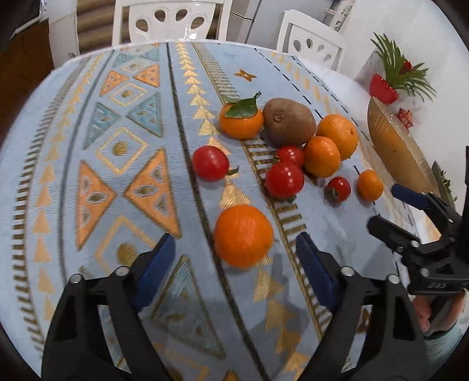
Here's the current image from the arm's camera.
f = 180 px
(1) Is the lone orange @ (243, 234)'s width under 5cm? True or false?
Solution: true
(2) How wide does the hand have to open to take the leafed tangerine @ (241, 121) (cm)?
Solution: 4.4cm
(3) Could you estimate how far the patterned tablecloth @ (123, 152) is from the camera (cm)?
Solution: 14.8cm
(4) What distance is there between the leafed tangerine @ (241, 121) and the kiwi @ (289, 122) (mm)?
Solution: 47mm
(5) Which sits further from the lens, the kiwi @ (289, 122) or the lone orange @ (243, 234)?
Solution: the kiwi
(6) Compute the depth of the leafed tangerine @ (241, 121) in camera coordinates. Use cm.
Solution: 16.4cm
